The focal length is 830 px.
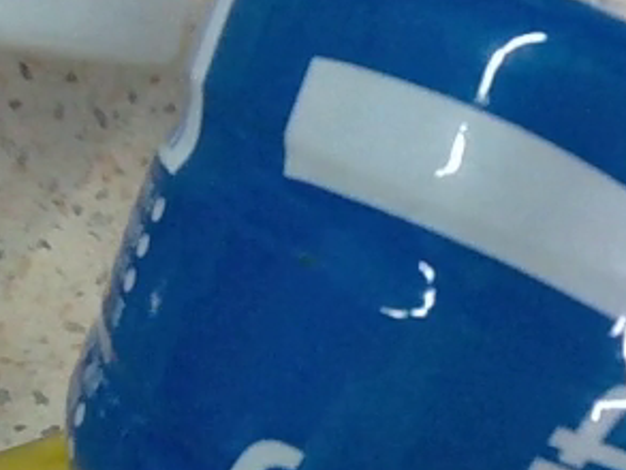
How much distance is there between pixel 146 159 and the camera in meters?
0.129

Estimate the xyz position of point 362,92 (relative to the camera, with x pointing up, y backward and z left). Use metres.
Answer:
(0.009, -0.055, -0.003)

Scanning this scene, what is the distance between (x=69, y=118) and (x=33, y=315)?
3.0cm

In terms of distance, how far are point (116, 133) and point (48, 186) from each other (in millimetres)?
13

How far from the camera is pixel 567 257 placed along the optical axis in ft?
0.168

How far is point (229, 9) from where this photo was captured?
6.5 centimetres

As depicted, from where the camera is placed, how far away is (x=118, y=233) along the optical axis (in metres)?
0.131

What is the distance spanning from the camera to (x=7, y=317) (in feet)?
0.437

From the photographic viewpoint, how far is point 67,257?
0.132 meters

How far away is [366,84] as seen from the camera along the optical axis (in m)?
0.055

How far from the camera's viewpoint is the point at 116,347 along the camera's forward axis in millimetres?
66

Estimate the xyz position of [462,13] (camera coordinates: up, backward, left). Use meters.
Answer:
(0.014, -0.052, -0.010)

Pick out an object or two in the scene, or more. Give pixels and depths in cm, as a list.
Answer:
- blue-label bottle [526, 351]: 5.2 cm

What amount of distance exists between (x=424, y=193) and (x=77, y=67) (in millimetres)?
89
